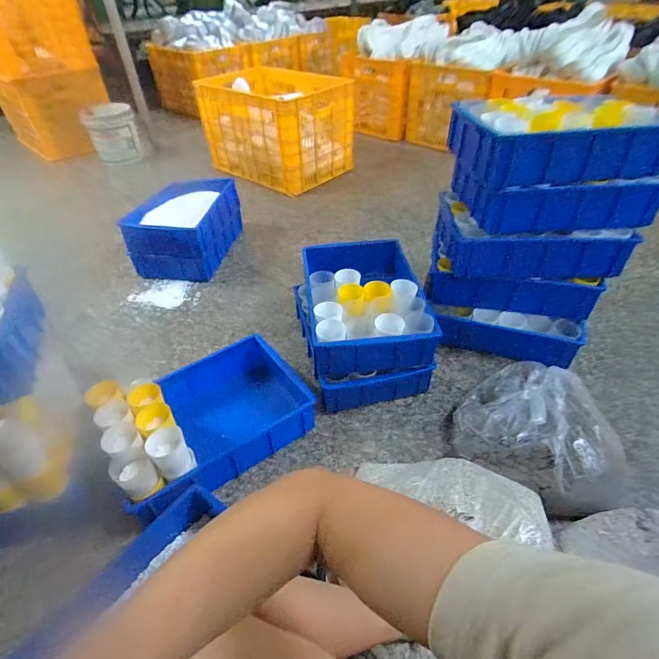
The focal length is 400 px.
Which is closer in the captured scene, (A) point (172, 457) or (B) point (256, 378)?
(A) point (172, 457)

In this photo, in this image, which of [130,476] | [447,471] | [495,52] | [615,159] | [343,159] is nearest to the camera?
[130,476]

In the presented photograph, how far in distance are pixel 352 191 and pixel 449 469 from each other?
4.778 feet

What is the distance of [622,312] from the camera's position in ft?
4.192

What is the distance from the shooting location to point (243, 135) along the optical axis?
1.911 meters

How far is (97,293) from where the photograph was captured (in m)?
1.429

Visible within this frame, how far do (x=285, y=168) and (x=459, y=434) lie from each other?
1.391 meters

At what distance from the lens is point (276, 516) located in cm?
29.0

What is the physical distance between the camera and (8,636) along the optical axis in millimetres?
638

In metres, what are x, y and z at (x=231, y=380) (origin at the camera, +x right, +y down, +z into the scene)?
(-0.231, 0.120, 0.951)

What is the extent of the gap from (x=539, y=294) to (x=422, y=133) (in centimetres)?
164.7

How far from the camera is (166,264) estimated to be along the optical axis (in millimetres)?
1323

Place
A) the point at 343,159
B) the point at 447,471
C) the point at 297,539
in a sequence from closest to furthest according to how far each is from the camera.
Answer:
the point at 297,539
the point at 447,471
the point at 343,159

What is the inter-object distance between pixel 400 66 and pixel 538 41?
0.725m

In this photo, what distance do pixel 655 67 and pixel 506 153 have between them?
6.131 feet

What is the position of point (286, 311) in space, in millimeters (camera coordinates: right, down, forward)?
(-133, -56, 1232)

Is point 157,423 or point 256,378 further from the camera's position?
point 256,378

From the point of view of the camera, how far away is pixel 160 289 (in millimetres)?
1309

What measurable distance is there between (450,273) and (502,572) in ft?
2.865

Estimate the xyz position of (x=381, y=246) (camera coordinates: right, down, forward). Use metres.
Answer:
(0.141, -0.224, 1.090)

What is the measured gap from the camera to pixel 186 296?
50.51 inches

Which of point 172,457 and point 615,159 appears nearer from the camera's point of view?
point 172,457

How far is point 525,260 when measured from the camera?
98.0 cm
